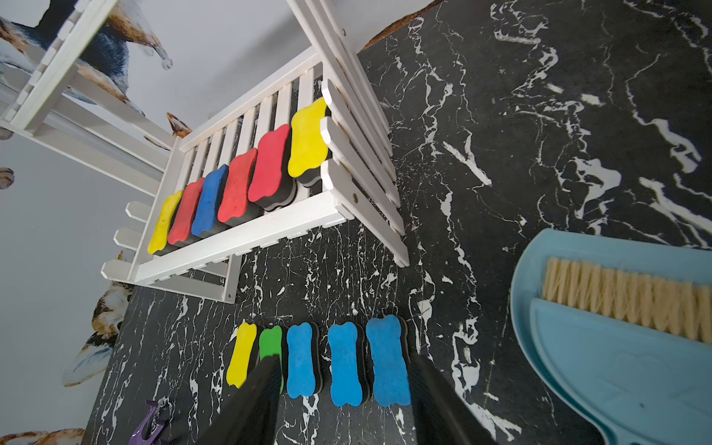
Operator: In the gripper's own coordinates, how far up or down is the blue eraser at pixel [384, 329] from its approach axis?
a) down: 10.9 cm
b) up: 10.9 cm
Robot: a) down: 10.9 cm
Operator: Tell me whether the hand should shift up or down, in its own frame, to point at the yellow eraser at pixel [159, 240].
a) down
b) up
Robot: a) down
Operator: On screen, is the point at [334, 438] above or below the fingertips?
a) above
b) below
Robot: b) below
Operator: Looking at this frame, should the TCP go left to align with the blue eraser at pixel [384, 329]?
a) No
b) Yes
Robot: a) No
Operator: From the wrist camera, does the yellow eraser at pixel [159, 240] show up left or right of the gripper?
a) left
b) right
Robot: a) left
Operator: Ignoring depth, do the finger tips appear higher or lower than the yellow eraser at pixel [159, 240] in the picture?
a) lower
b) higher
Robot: a) lower
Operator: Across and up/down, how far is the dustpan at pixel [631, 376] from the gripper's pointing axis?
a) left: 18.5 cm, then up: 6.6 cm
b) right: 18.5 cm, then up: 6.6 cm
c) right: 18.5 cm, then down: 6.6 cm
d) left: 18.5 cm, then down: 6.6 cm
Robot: c) right: 18.5 cm, then down: 6.6 cm
